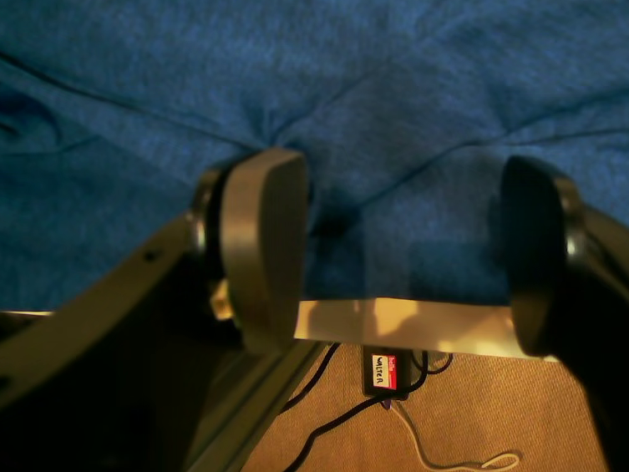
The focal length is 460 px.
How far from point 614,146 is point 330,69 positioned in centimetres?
11.0

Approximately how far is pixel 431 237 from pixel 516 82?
6.7 cm

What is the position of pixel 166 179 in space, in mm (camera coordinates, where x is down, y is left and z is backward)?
(-24, 61, -210)

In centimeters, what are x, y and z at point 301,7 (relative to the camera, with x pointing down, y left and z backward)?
(-8.5, 0.4, -17.2)

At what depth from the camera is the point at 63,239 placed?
24.1 cm

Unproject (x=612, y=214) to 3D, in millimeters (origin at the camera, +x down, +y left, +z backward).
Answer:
(-8, -111, -154)

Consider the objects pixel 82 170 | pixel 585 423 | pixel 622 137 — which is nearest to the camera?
pixel 622 137

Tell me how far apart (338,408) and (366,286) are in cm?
93.9

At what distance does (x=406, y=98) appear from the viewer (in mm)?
169

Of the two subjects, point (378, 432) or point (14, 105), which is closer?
point (14, 105)

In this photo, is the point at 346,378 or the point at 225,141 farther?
the point at 346,378

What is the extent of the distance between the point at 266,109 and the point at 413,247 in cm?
7.9

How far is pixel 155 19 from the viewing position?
188 mm

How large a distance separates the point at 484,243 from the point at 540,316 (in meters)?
0.087

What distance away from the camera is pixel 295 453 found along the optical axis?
1.127 meters

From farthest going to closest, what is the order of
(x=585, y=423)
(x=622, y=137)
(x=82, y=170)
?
(x=585, y=423) > (x=82, y=170) > (x=622, y=137)

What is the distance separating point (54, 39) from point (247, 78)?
0.275 ft

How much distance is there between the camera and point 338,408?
1.056 meters

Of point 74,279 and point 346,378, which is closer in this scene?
point 74,279

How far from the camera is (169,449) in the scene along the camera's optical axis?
0.085 meters

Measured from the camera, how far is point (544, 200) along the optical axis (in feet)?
0.288

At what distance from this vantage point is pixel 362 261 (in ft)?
0.629

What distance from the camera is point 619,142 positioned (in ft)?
0.492
